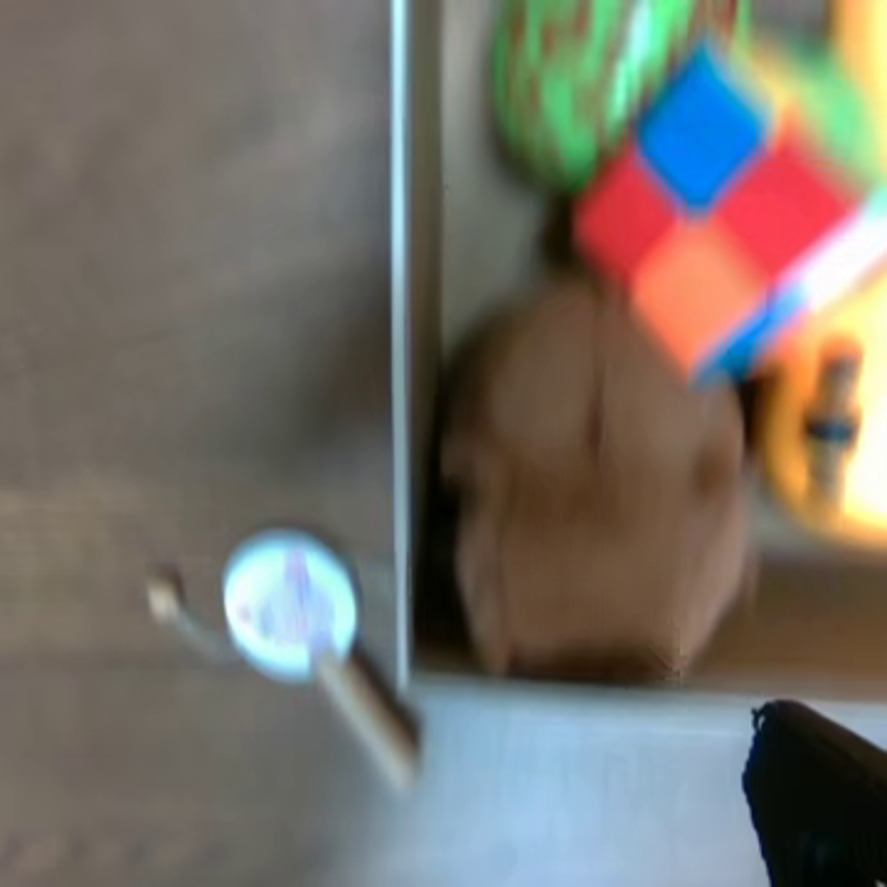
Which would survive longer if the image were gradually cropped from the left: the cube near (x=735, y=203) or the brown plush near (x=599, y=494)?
the cube
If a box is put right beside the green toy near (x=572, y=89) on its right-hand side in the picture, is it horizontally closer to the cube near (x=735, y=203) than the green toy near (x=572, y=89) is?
yes
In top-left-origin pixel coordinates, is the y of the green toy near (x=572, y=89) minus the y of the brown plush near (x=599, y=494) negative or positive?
negative
